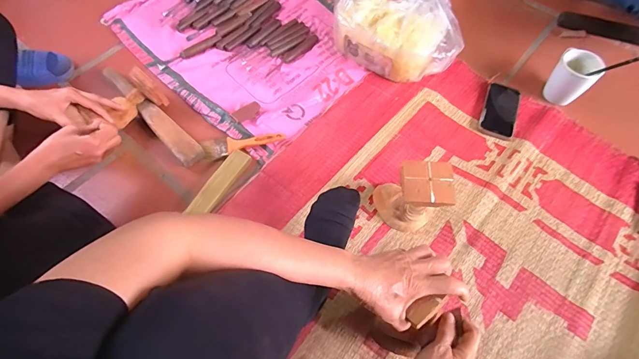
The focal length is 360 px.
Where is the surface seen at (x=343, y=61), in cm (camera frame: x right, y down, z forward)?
(5.9, -28.6, 86.6)

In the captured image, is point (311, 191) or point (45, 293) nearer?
point (45, 293)

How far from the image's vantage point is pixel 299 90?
81.7 centimetres

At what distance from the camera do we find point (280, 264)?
0.368 metres

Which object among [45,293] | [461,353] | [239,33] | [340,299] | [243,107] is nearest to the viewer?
[45,293]

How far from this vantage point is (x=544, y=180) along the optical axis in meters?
0.738

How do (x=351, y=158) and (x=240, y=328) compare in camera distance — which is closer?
(x=240, y=328)

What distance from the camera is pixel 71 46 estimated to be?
0.954 meters

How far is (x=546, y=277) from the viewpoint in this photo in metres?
0.646

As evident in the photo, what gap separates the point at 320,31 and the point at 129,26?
18.90 inches

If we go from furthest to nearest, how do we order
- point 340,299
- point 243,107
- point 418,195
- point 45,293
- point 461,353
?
point 243,107 → point 340,299 → point 418,195 → point 461,353 → point 45,293

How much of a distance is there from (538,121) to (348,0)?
1.639 feet

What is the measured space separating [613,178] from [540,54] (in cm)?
35.9

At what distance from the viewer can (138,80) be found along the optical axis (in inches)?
28.61

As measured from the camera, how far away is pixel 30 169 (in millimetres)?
558

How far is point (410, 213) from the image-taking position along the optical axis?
620 millimetres

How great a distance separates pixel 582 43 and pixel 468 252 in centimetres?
66.4

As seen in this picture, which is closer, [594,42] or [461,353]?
[461,353]

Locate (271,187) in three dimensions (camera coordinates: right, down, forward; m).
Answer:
(-0.096, 0.017, 0.713)

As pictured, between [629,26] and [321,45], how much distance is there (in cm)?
77.6

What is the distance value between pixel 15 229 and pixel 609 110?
1176mm

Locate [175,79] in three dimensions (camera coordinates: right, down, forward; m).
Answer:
(-0.333, -0.231, 0.830)

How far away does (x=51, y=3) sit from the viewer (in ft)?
3.228
